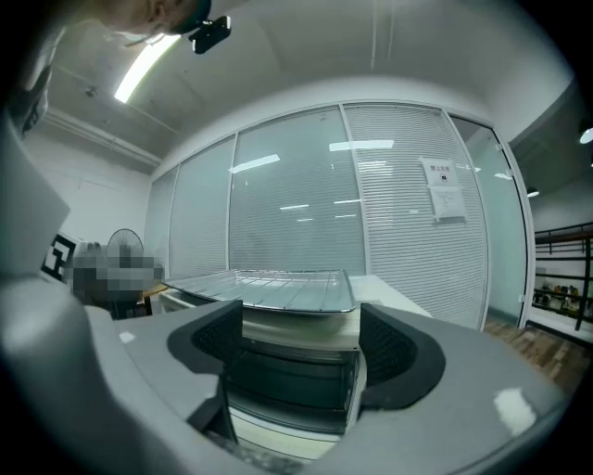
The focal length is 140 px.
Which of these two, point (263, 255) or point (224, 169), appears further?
point (224, 169)

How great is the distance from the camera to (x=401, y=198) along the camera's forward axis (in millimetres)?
797

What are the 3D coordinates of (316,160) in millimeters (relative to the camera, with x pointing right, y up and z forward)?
(136, 579, 982)

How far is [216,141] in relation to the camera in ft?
4.25

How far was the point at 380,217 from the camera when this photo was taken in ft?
2.72

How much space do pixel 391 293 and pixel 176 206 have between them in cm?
213.5

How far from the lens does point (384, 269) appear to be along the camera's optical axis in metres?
0.80

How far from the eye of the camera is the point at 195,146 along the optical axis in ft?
4.72

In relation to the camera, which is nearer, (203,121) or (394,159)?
(394,159)

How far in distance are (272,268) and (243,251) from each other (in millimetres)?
293

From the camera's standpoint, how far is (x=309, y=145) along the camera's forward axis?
3.313 feet

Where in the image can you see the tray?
(278, 289)

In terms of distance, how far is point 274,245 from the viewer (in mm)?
1012

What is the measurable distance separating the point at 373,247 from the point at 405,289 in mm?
356

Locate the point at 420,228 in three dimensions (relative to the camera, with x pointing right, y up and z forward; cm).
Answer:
(79.9, 5.0, 74.9)

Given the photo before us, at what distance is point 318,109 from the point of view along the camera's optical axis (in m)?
1.02

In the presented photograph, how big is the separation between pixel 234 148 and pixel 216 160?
26.1cm

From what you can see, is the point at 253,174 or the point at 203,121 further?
the point at 203,121
